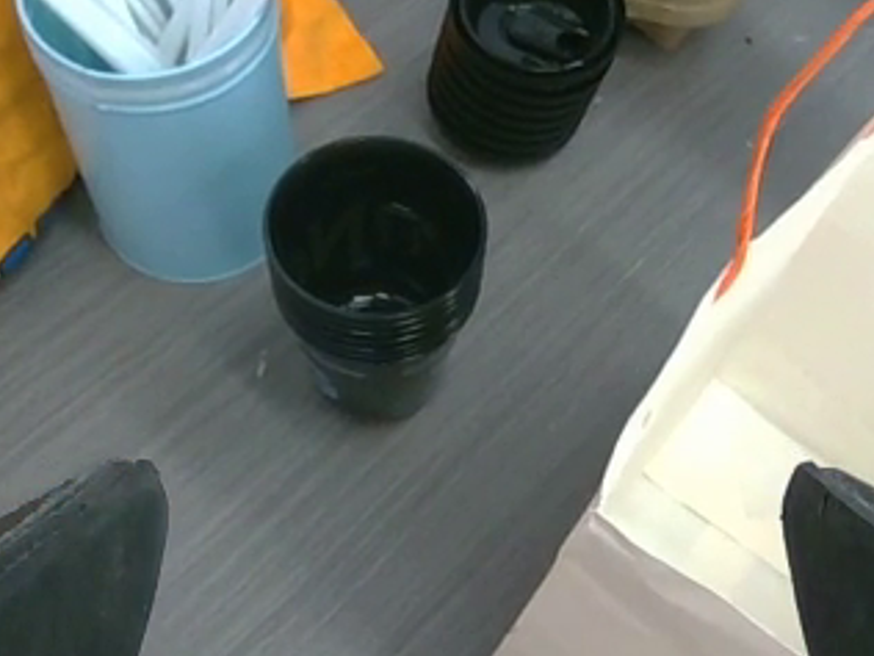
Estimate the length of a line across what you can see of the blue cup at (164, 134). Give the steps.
True span ~ 10.1 cm
Endpoints: (67, 134), (291, 134)
Span in pixels = 291 - 67 = 224 px
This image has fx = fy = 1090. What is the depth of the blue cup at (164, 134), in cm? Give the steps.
Depth = focal length * true span / span in pixels = 1090 * 10.1 / 224 = 49.1 cm
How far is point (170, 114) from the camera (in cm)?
44.3
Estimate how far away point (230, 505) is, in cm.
50.5
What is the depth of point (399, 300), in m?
0.52
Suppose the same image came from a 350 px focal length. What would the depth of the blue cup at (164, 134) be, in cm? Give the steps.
Depth = focal length * true span / span in pixels = 350 * 10.1 / 224 = 15.8 cm
